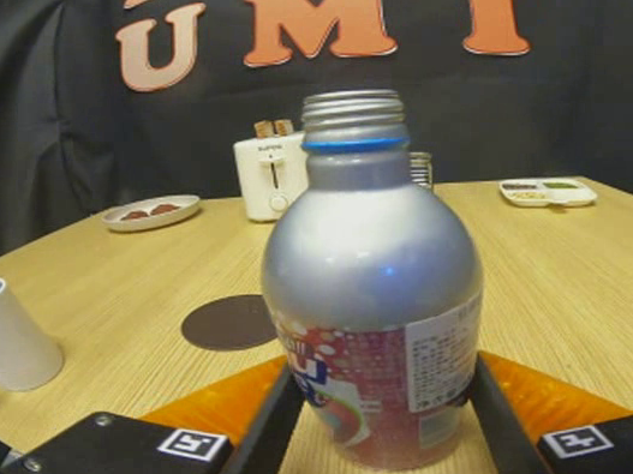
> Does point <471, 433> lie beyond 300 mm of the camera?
No
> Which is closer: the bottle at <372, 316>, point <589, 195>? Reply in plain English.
Of the bottle at <372, 316> and point <589, 195>, the shallower in depth is the bottle at <372, 316>.
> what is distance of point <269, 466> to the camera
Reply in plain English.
As far as I can tell, point <269, 466> is 94 mm from the camera.
